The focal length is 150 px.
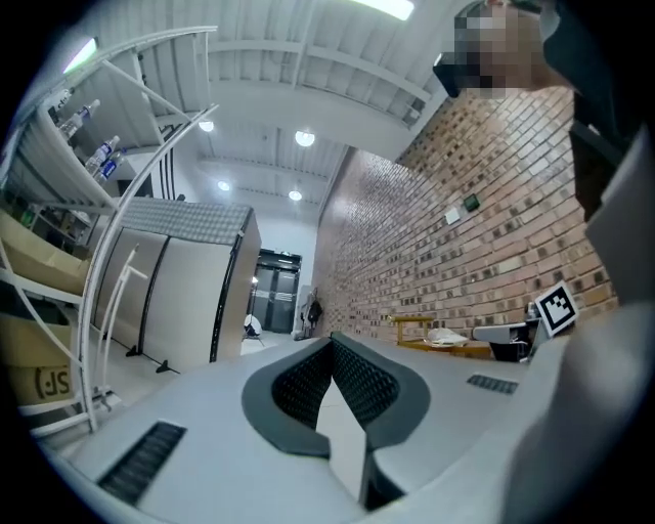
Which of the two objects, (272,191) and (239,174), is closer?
(239,174)

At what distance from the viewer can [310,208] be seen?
729.1cm

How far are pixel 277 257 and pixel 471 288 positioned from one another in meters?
6.306

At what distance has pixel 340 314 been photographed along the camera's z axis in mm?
2515

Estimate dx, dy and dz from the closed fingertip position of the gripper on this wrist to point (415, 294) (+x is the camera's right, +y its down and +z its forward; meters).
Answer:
(0.654, 0.217, 0.981)

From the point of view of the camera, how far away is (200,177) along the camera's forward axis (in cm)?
487.4

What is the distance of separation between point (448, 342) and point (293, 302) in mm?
5945

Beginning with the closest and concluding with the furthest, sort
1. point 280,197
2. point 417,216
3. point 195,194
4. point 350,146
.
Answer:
point 417,216 → point 350,146 → point 195,194 → point 280,197

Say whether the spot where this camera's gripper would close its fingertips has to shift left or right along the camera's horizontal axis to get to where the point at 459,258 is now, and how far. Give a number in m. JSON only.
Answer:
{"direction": "right", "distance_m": 0.782}

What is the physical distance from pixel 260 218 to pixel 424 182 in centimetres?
663.9

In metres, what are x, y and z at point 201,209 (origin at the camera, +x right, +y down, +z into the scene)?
(-1.477, -0.578, 1.443)

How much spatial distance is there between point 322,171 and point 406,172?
508.4 cm

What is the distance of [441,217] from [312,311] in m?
3.159

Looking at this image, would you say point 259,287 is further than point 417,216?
Yes

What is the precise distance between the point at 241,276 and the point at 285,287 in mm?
4608

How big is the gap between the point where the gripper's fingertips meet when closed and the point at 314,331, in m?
4.457

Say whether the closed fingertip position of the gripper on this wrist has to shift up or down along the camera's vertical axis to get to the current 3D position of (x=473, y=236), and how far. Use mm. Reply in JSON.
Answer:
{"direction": "up", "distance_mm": 183}

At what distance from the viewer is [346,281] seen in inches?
100.09

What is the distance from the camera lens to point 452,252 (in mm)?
833

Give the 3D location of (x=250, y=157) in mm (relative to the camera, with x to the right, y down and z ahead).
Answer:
(-3044, -3951, 4964)

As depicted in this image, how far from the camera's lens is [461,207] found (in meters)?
0.792

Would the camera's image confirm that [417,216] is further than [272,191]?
No

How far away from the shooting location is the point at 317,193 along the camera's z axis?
21.826 ft

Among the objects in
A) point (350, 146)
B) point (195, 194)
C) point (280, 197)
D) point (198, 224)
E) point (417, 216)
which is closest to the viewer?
point (417, 216)

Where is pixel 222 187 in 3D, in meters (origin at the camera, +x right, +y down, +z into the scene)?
(-4.405, -2.962, 5.338)

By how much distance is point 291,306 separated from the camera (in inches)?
230.05

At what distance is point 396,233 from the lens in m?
1.460
